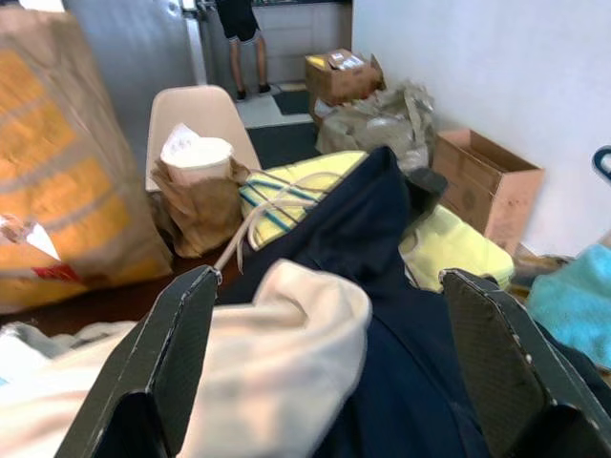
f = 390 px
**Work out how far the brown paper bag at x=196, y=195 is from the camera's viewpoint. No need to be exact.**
49 centimetres

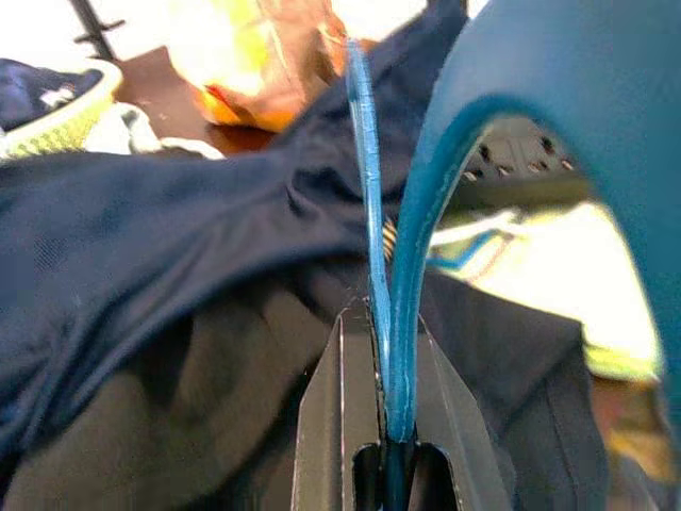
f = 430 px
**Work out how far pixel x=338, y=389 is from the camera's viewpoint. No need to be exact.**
7 centimetres

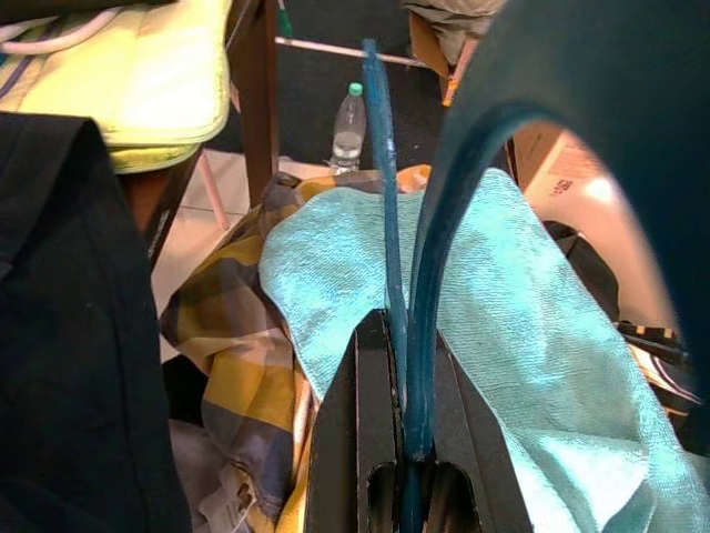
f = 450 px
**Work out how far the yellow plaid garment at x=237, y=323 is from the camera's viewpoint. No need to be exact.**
30 centimetres

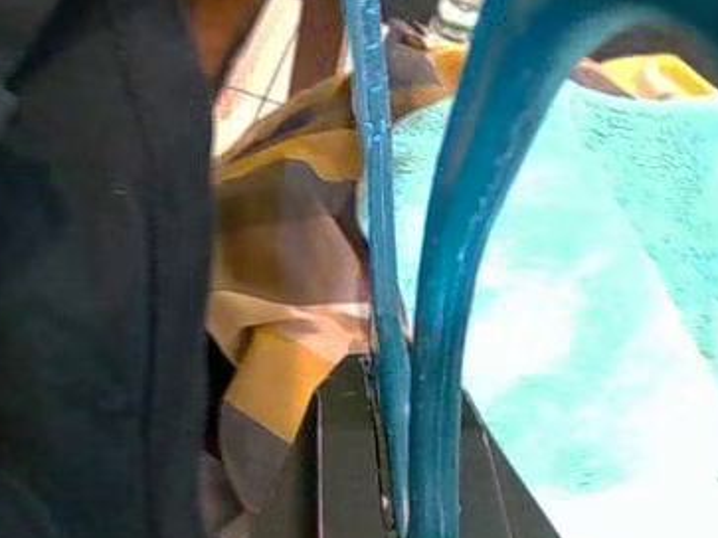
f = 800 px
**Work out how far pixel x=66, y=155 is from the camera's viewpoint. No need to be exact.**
17 centimetres

